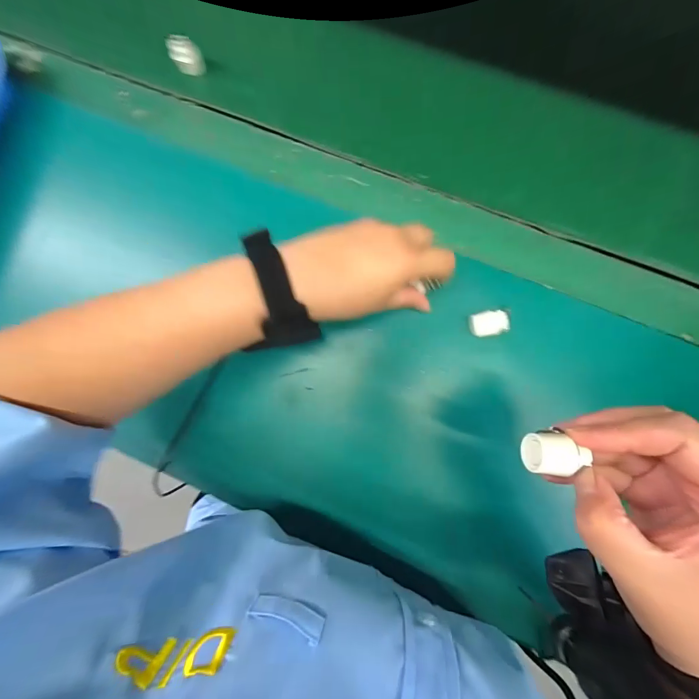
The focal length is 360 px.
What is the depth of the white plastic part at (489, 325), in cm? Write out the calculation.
Endpoints: (469, 326), (509, 319)
Real span ≈ 3.7 cm
Span in pixels = sqrt((509 - 469)^2 + (326 - 319)^2) = 41 px
Distance = focal length * real span / span in pixels = 360 * 3.7 / 41 = 32.5 cm
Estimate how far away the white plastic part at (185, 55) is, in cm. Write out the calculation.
Endpoints: (170, 34), (200, 76)
Real span ≈ 5.4 cm
Span in pixels = sqrt((200 - 170)^2 + (76 - 34)^2) = 52 px
Distance = focal length * real span / span in pixels = 360 * 5.4 / 52 = 37.4 cm
